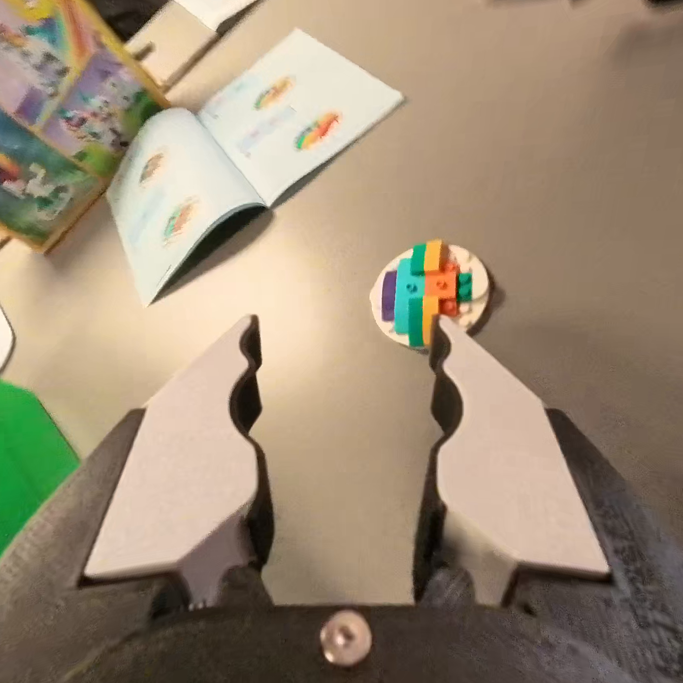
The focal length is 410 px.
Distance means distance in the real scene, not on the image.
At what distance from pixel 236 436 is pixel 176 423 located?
1.4cm

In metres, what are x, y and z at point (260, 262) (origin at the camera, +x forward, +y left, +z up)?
(0.290, 0.057, 0.054)

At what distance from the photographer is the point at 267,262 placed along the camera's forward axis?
286 millimetres

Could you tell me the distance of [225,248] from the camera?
1.013 feet

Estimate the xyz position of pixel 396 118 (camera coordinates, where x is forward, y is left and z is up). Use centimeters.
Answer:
(29.7, -4.0, 15.7)

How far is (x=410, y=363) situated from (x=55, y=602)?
0.583 feet

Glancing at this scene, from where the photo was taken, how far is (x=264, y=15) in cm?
43.6

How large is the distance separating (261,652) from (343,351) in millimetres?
189

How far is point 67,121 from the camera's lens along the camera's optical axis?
1.198 ft

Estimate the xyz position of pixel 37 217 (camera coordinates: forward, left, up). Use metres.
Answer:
(0.384, 0.275, 0.111)

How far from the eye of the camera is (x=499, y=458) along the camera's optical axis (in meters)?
0.078

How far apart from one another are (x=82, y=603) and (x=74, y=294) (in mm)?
364

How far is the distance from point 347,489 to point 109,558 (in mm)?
148

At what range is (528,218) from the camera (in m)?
0.224

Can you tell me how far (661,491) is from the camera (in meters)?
0.153

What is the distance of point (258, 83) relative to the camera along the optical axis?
383 mm

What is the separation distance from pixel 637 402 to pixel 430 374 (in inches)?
3.49

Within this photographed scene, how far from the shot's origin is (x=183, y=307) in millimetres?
300
